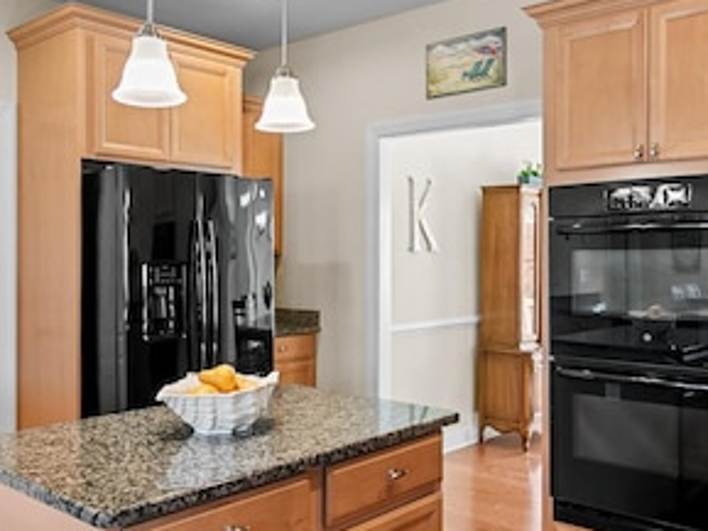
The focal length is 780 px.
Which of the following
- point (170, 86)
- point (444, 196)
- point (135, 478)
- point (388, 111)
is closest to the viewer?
point (135, 478)

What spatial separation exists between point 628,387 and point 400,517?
128 centimetres

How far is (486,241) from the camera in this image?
19.5ft

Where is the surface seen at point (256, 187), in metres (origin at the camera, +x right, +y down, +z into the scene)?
(-0.50, -0.40, 3.89)

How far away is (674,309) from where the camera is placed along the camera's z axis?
9.24 ft

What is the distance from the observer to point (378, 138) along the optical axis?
4.46 meters

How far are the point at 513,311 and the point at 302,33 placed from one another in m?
2.49

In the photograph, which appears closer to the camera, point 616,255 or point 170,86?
point 170,86

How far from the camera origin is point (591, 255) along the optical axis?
3.01 meters

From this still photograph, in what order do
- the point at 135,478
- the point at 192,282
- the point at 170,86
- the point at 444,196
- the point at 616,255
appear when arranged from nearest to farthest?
the point at 135,478 → the point at 170,86 → the point at 616,255 → the point at 192,282 → the point at 444,196

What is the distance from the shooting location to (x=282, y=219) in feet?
16.4

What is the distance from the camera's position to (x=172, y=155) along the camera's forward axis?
3728mm

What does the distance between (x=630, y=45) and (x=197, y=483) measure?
7.48 feet

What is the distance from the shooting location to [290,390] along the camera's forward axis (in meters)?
2.52

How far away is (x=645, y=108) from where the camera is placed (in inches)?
113

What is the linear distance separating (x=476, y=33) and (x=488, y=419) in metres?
2.91

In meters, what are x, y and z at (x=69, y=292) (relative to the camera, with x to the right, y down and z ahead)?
(-1.26, 0.12, 3.37)

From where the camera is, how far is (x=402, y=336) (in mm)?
5057

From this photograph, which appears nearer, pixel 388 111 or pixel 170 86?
pixel 170 86

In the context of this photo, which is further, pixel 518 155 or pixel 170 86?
pixel 518 155

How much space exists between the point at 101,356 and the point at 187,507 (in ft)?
6.59

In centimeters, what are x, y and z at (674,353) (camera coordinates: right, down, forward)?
(111, 30, 282)

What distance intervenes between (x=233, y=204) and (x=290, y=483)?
7.41 feet
